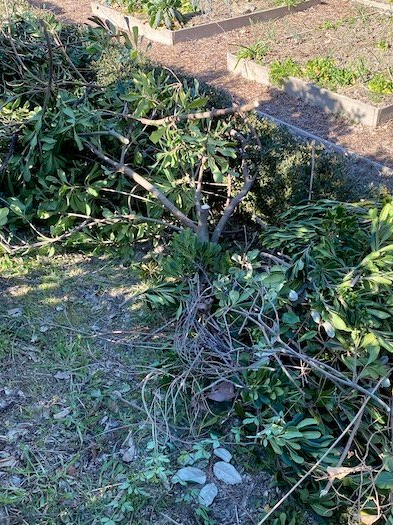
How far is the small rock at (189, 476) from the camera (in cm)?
266.8
